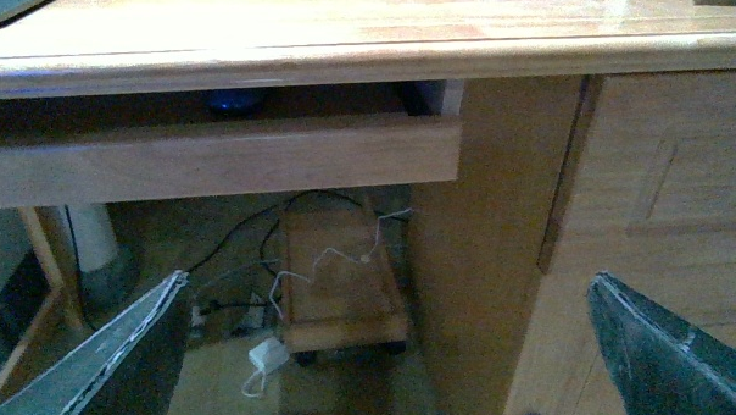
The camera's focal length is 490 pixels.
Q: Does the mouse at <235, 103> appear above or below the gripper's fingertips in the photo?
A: Above
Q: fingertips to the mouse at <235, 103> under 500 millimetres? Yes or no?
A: Yes
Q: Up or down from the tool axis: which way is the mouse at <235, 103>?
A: Down
